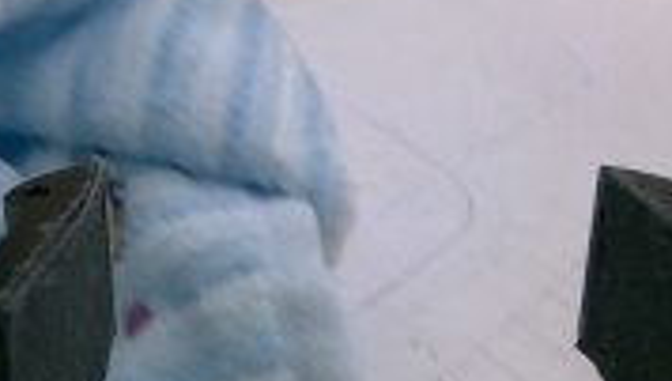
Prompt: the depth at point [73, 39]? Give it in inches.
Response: 7.2 in

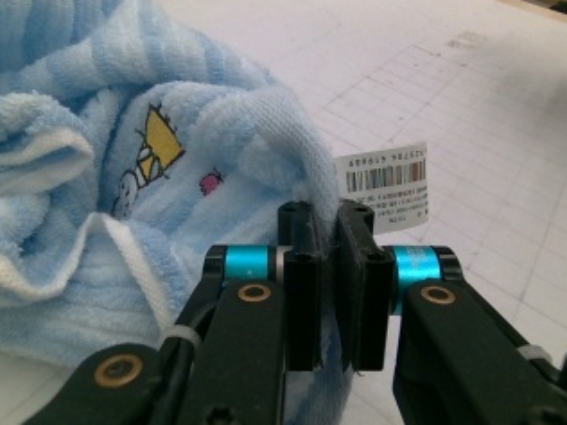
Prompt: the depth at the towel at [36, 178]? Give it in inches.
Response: 4.7 in

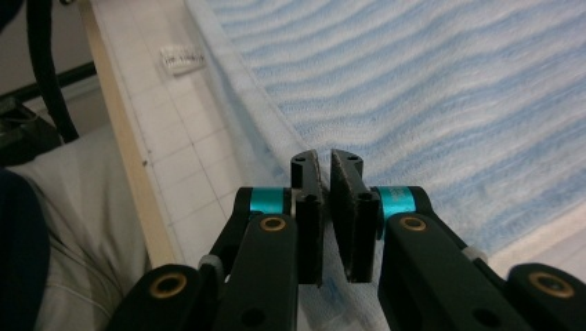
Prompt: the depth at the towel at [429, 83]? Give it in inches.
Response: 6.7 in

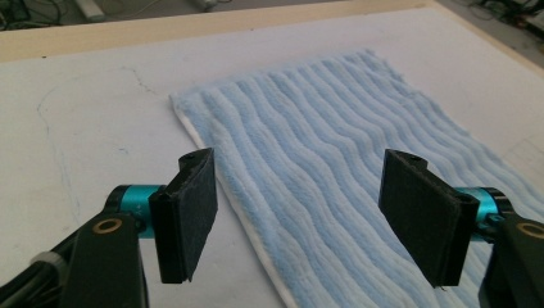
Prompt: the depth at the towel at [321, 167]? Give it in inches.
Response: 8.7 in

